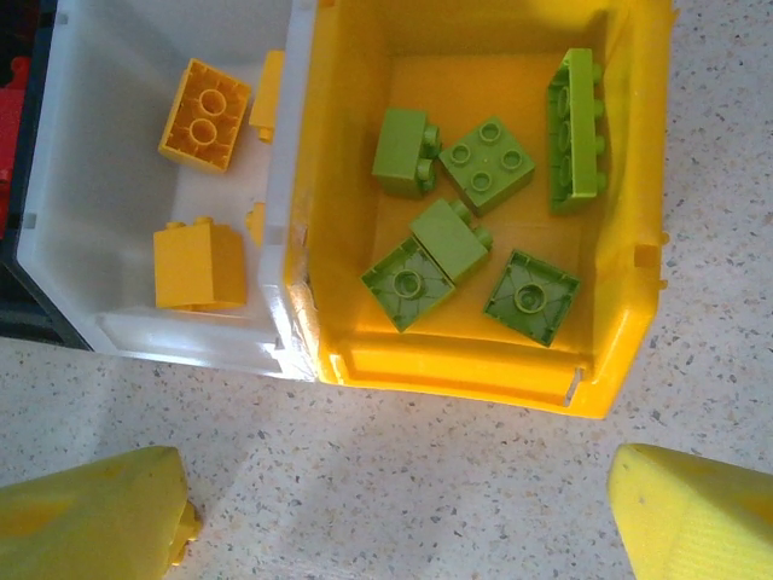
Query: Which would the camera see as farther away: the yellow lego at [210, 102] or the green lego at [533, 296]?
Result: Between the yellow lego at [210, 102] and the green lego at [533, 296], the object deeper in the scene is the yellow lego.
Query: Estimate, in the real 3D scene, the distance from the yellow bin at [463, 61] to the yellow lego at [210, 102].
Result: The distance separating the yellow bin at [463, 61] and the yellow lego at [210, 102] is roughly 0.131 metres.
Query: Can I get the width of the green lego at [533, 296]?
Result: The span of the green lego at [533, 296] from edge to edge is 0.030 metres.
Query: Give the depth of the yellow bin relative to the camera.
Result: The distance between the lens and the yellow bin is 0.237 metres.
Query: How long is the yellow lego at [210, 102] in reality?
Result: Judging from the image, the yellow lego at [210, 102] is about 0.050 metres long.
